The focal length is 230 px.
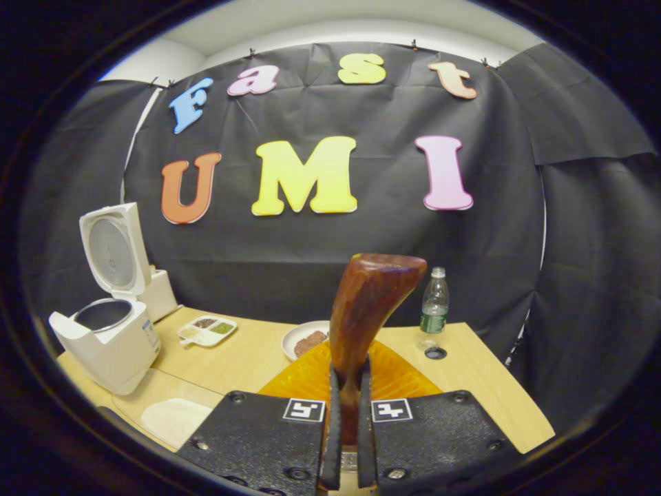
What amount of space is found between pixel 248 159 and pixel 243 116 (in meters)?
0.24

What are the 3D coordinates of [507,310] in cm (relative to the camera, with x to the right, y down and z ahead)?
(72.3, 28.9, 65.6)

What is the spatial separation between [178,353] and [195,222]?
0.55 metres

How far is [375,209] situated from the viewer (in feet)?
2.24

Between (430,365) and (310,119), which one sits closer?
(430,365)

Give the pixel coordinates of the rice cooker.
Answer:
[109,337]

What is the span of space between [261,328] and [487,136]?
1.12 meters

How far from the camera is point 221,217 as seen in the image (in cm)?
73.5

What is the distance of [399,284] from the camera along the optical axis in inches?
2.96

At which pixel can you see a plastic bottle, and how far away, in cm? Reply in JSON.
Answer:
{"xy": [434, 303], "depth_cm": 44.6}

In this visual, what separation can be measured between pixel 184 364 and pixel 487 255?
3.307ft

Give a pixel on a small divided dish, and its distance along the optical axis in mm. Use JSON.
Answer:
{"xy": [207, 329], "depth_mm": 545}

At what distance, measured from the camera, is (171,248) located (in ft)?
2.48

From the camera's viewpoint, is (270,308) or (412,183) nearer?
(412,183)

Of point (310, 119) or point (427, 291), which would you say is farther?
point (310, 119)

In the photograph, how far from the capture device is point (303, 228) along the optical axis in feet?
2.34

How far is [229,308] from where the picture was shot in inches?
29.88

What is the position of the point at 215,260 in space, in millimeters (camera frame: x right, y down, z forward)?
(-429, 48, 746)

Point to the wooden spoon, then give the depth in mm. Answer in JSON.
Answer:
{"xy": [365, 310], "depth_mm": 78}

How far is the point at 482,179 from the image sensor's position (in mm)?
618

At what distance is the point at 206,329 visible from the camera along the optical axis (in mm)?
545
